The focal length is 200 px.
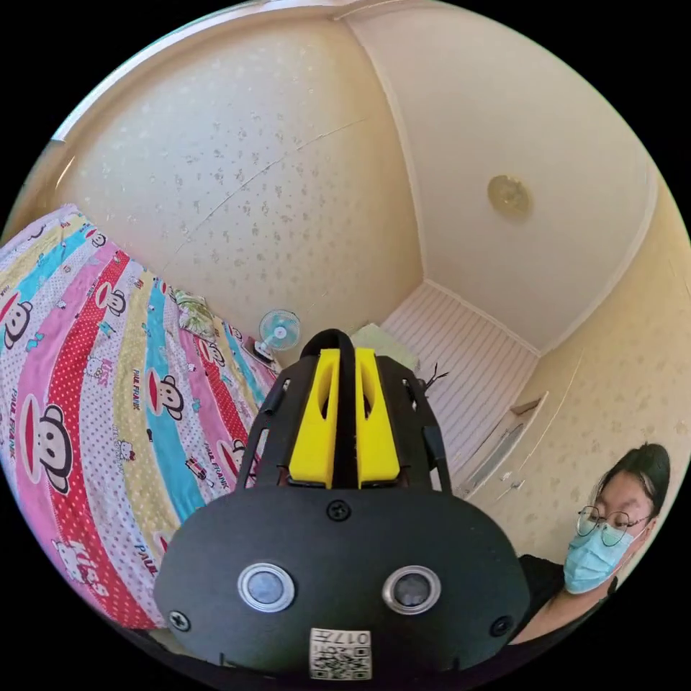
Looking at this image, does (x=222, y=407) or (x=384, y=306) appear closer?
(x=222, y=407)

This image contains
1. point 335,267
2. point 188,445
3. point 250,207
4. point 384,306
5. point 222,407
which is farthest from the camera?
point 384,306

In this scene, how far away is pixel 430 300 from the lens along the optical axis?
3150 mm

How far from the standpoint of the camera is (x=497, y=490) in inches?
40.46

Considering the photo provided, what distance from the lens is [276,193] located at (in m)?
1.238

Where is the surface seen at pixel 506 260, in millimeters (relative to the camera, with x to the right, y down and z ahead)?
(1795, -1065, 1761)

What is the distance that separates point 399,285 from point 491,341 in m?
1.670

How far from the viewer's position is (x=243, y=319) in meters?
1.731

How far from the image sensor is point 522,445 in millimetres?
1180

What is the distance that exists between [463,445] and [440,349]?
54.94 inches

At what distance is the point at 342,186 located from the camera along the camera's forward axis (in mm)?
1512

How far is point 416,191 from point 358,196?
916 mm

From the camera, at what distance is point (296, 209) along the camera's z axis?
142.5cm

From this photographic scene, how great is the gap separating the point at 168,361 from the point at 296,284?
4.737 ft

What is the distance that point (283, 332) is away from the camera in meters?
1.726

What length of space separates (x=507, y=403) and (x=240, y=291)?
3.386 m

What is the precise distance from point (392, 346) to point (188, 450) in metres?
2.531

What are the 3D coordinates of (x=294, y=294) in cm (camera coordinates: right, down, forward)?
(-55.6, -60.6, 195.4)

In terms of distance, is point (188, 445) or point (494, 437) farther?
point (494, 437)

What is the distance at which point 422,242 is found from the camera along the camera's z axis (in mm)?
2675

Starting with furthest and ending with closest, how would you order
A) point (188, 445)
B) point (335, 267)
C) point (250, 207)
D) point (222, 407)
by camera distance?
point (335, 267) → point (250, 207) → point (222, 407) → point (188, 445)

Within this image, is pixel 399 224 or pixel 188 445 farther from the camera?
pixel 399 224

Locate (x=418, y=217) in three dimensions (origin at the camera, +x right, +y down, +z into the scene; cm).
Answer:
(94.7, -188.3, 232.5)
